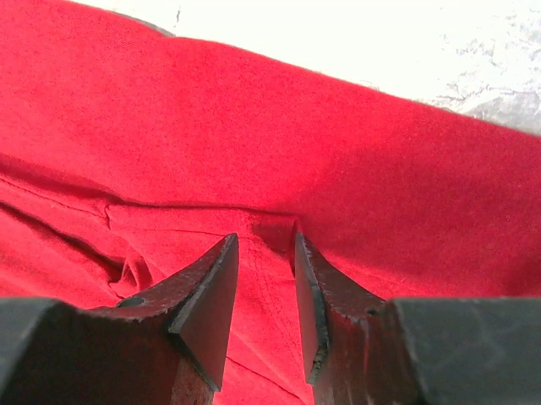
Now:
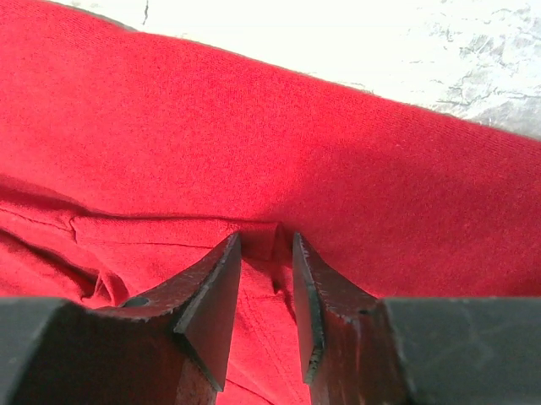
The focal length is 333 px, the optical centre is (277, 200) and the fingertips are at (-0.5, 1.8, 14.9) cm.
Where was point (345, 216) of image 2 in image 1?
[360, 204]
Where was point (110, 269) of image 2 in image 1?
[140, 254]
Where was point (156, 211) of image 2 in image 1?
[185, 200]
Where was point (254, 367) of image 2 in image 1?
[270, 351]
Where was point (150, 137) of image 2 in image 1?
[181, 132]
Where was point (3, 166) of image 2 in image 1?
[41, 157]
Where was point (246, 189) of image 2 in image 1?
[268, 180]
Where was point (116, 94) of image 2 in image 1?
[153, 92]
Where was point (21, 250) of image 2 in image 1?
[53, 237]
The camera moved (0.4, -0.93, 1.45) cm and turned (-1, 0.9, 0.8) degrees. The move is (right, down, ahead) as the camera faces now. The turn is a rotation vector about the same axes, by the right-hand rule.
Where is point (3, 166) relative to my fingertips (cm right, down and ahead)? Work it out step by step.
Same point in image 1: (41, 157)
Lens distortion: small
With the camera's turn undone = (41, 157) rotated by (1, -0.9, -0.8) degrees = (32, 154)
Disparity in x = 32 - 3 = 29 px
Pixels from centre = 32 - 277 = -245 px
Depth = (focal length * move right - pixels from centre * move ahead) / disparity = (333 * 0.4 - (-245) * 1.45) / 29 = (133.2 - (-355.25)) / 29 = 488.45 / 29 = 16.8 cm
Right of the camera ≈ -14.0 cm
Down from the camera ≈ -1.8 cm
From the fingertips = (right, down, depth) - fingertips = (-14.0, -1.8, 16.8) - (-0.5, 1.8, 14.9) = (-13.5, -3.6, 1.9) cm
Between the fingers? no
